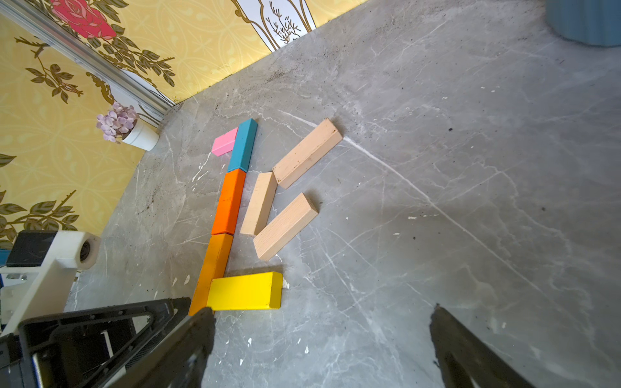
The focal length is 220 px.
Operator: What does the tan block at (285, 227) measure across?
Robot: 0.029 meters.
Operator: Can u tell how long the tan block at (285, 227) is
Robot: 0.077 meters.
Operator: Can you tell how far the tan block at (285, 227) is from the camera?
Robot: 0.226 meters.
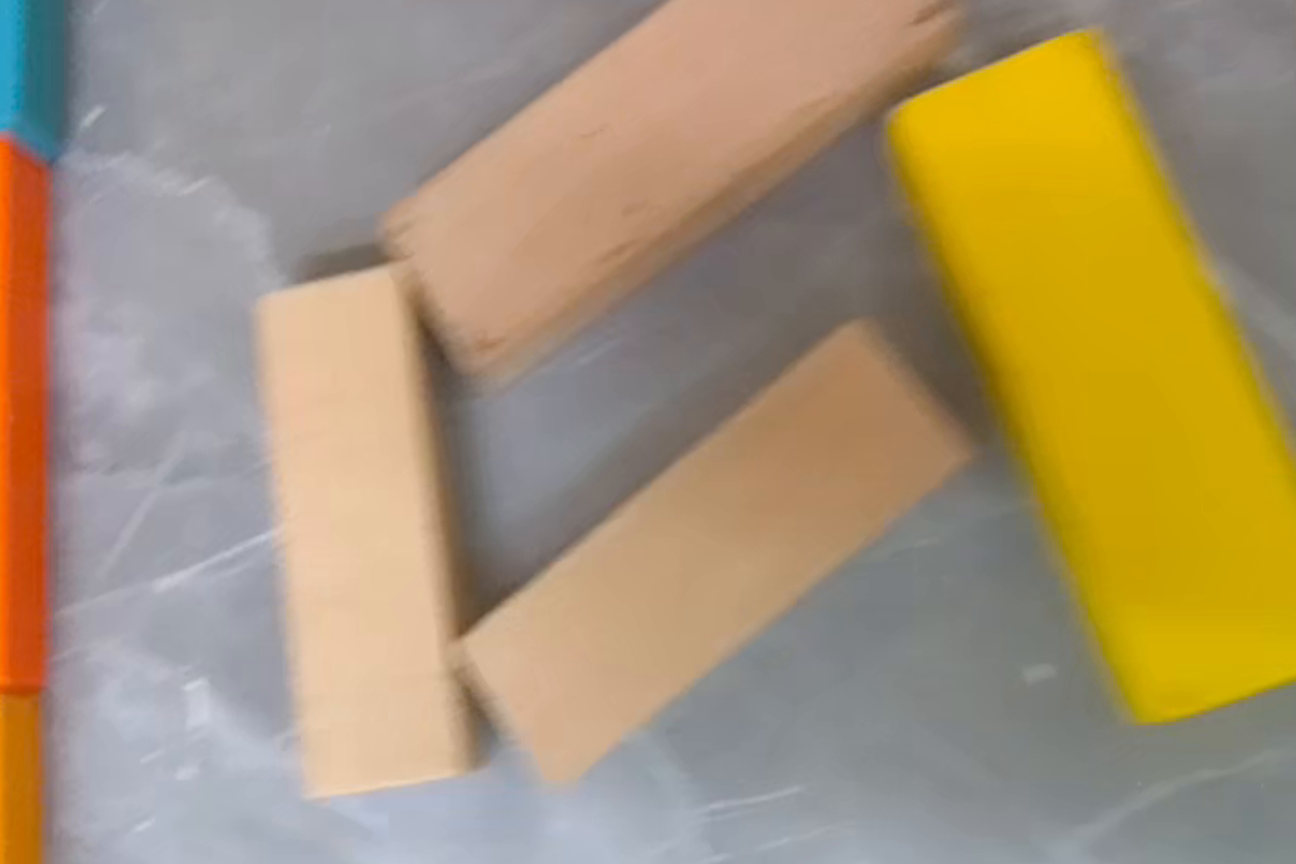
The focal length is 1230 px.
Operator: Can u tell how long the yellow block at (1132, 376) is
Robot: 0.091 meters.
Operator: Can you tell how far the yellow block at (1132, 376) is from the camera?
Robot: 0.172 meters.
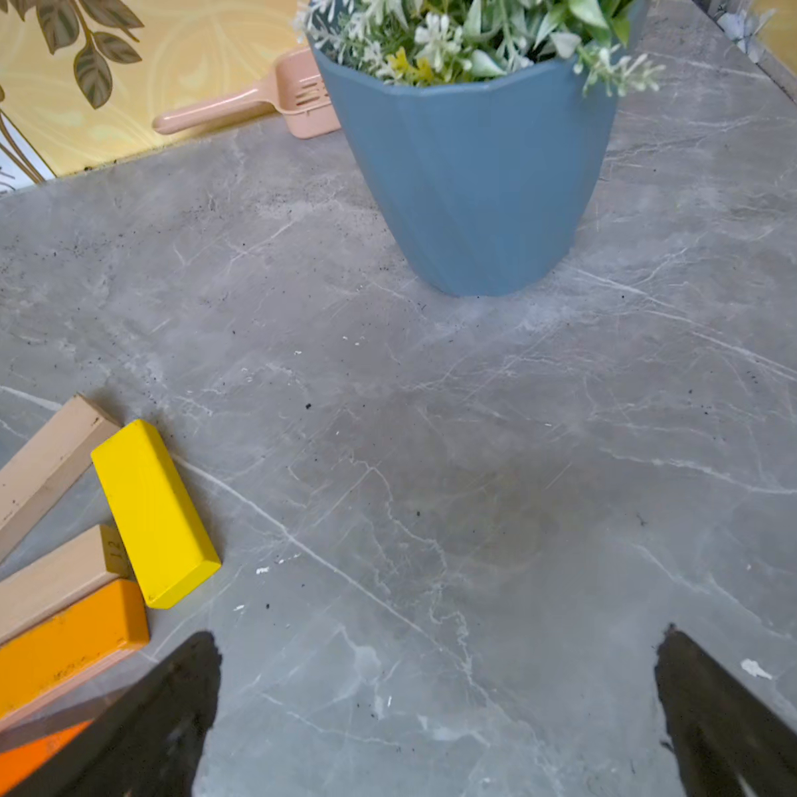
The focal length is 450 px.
Operator: Can you tell how far the yellow block at (151, 511) is from the camera?
Robot: 0.221 meters.
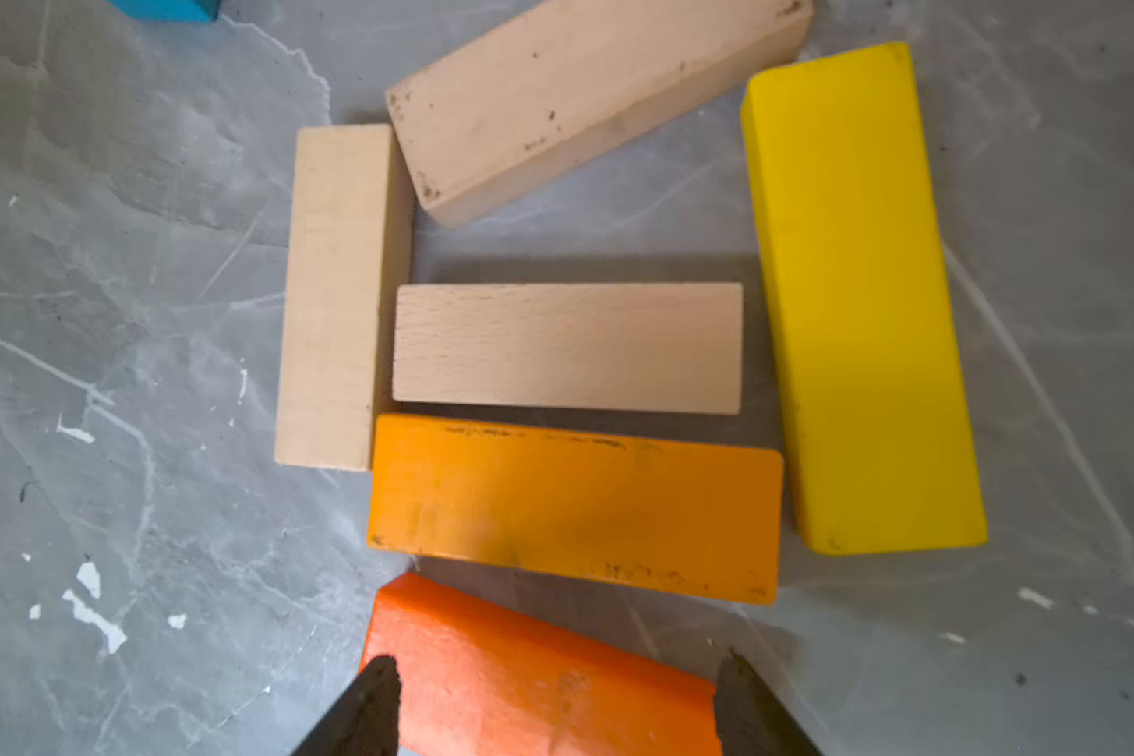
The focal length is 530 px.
Operator: Can you tell how far the lighter orange block at (577, 509) is from the camera?
Robot: 0.114 meters.
